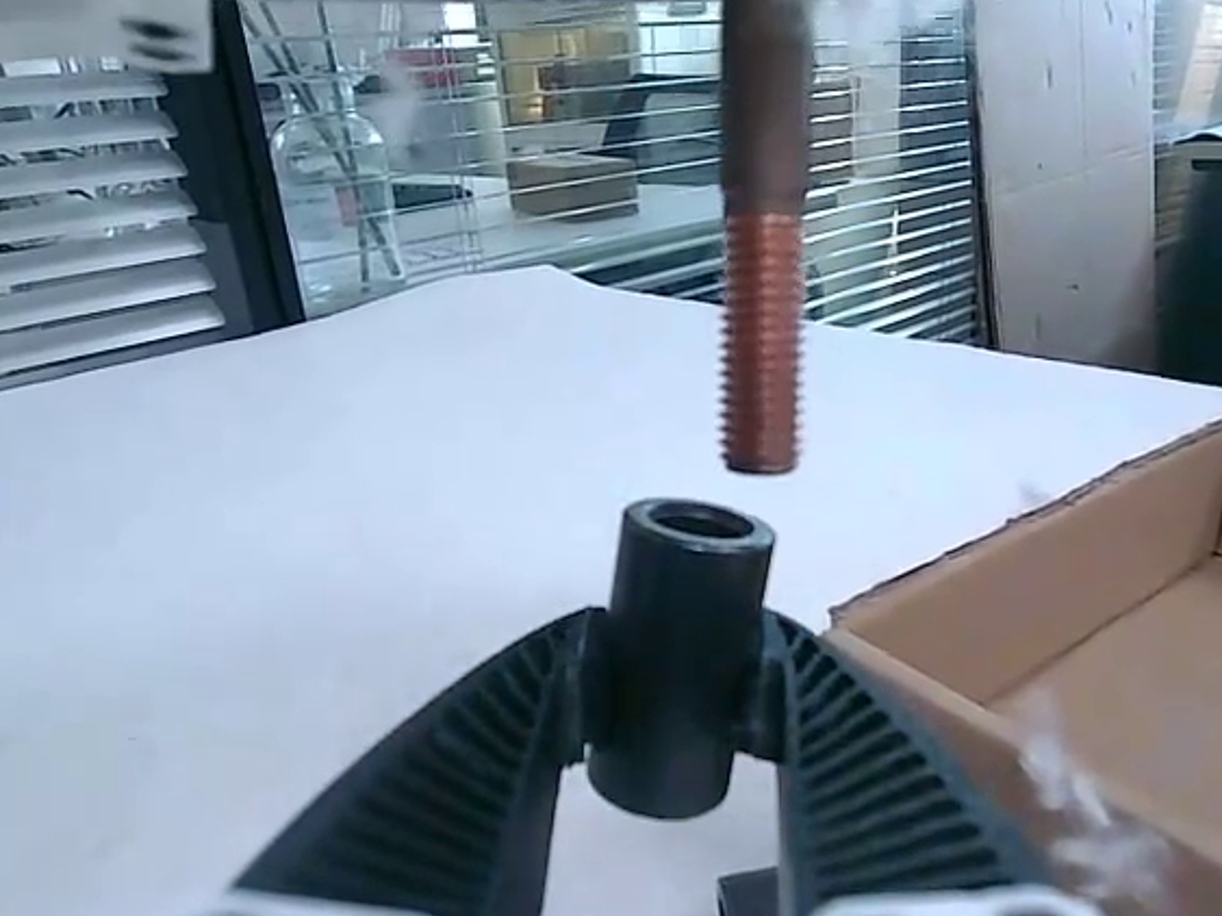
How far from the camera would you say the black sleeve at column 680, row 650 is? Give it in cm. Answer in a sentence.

The distance between the lens and the black sleeve at column 680, row 650 is 11.2 centimetres.

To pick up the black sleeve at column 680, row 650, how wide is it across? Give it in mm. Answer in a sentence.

Width-wise, the black sleeve at column 680, row 650 comes in at 18 millimetres.

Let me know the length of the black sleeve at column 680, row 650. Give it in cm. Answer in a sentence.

The actual length of the black sleeve at column 680, row 650 is close to 3.8 centimetres.

